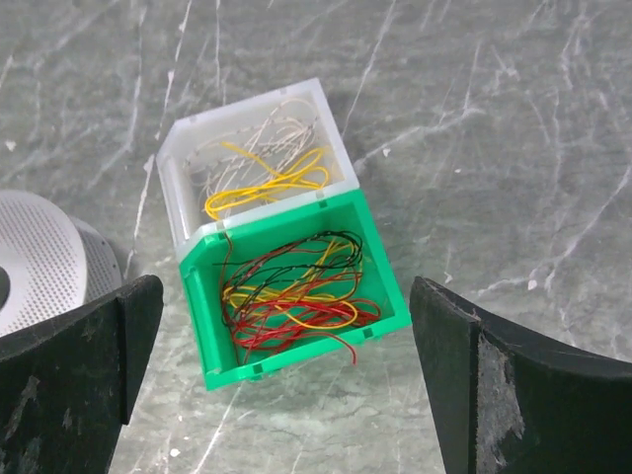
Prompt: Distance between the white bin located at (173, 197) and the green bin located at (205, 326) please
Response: 13.5 centimeters

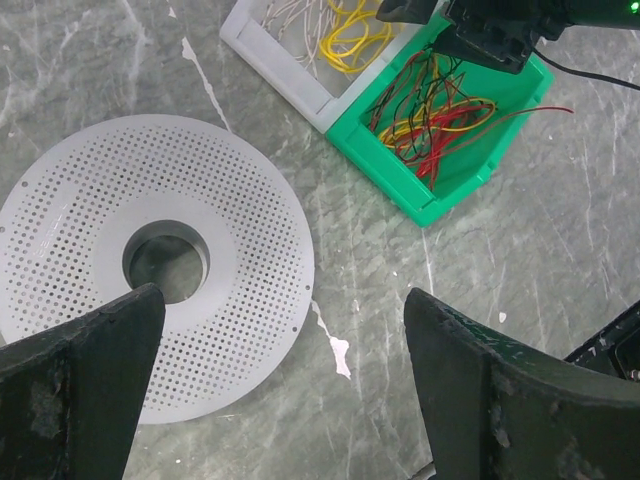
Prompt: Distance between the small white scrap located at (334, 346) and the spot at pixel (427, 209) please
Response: 14.3 centimeters

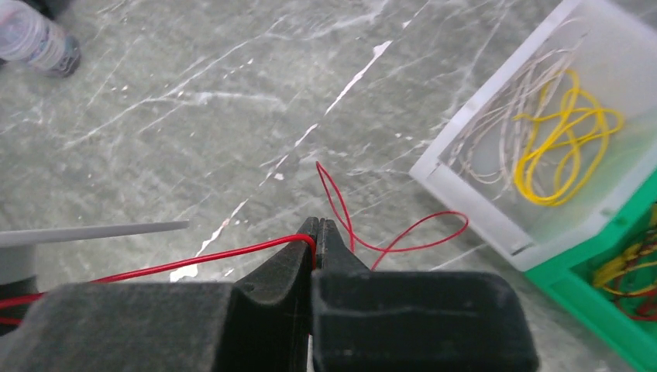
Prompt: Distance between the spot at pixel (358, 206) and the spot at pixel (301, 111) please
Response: 11.1 centimeters

